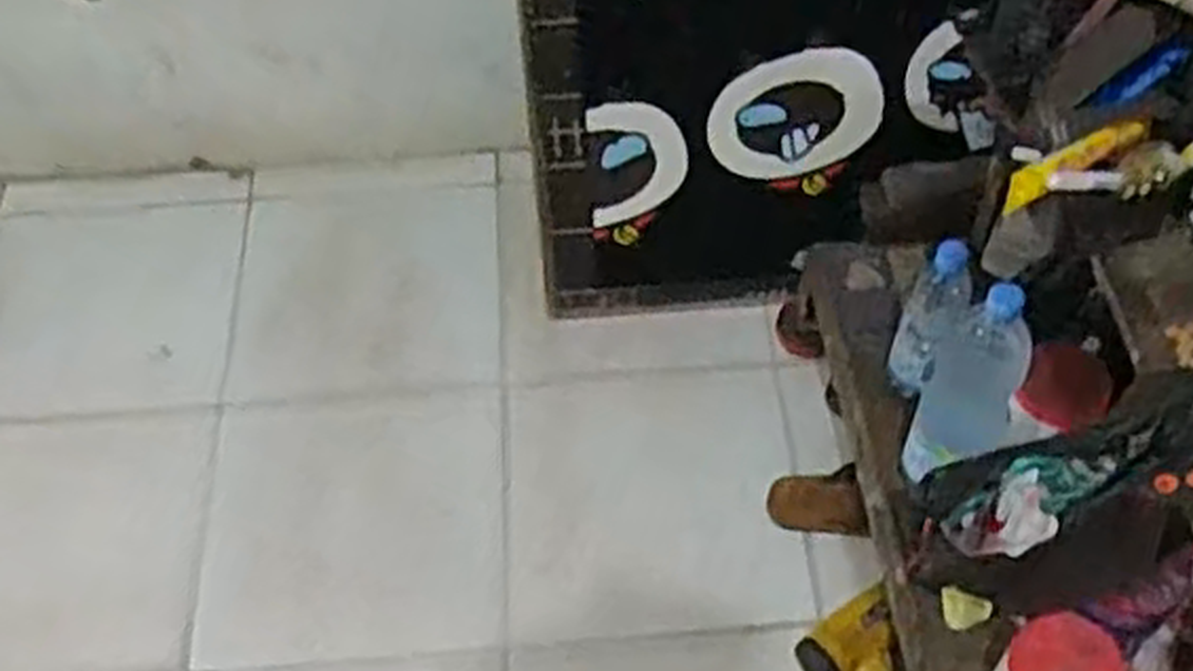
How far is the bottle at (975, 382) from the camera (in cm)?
120.3
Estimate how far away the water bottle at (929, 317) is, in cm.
131.1
